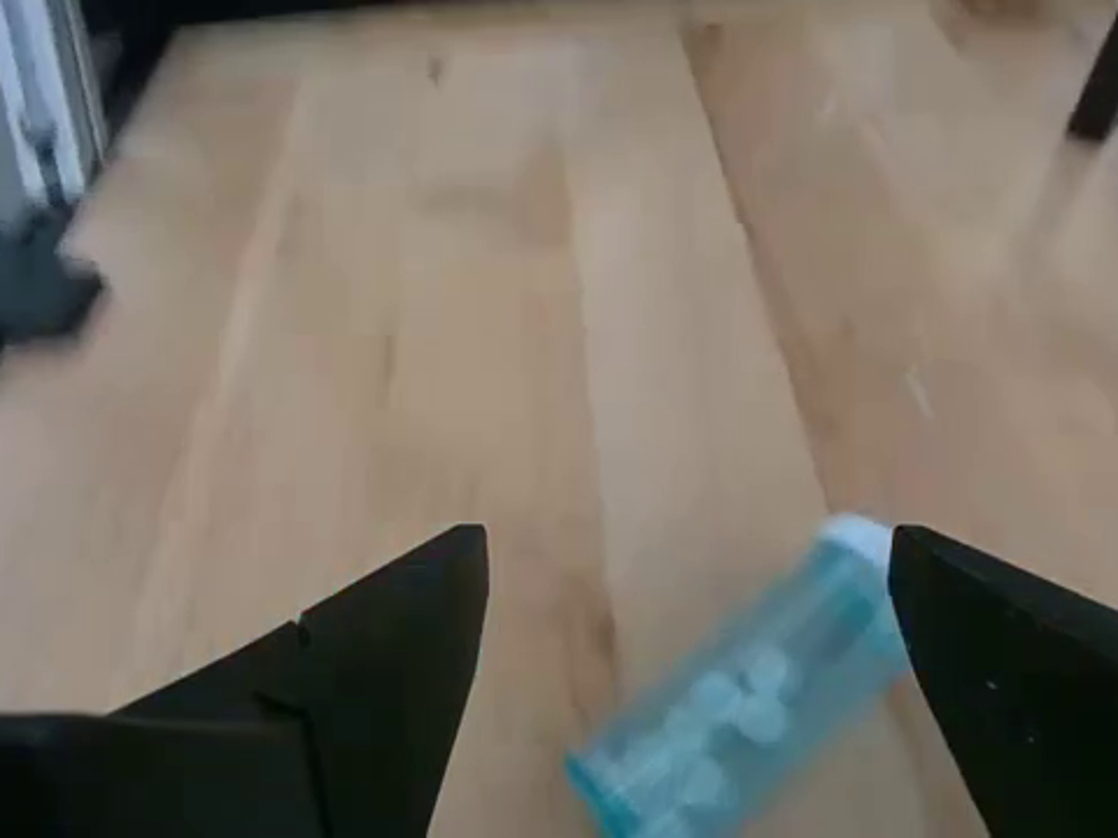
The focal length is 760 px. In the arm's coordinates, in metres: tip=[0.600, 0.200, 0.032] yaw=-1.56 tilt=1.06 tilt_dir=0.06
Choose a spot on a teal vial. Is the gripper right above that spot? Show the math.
Teal vial: at (753, 694)
Where the gripper would land: (700, 646)
Gap right in the image: about 0.009 m
Gap up in the image: about -0.009 m
Image right, in the arm's axes = (cos(yaw), sin(yaw)) = (cos(-1.56), sin(-1.56)) = (0.011, -1.000)
Image up, in the arm's axes = (-sin(yaw), cos(yaw)) = (1.000, 0.011)
Move = gap right * image right + gap up * image up = 0.009 * (0.011, -1.000) + (-0.009) * (1.000, 0.011) = (-0.009, -0.009) m
New position = tip + move = (0.600, 0.200) + (-0.009, -0.009) = (0.591, 0.191) m
Distance to move = sqrt((-0.009)^2 + (-0.009)^2) = 0.013 m
Lined up (within 0.02 m)? 0.013 < 0.02, so yes
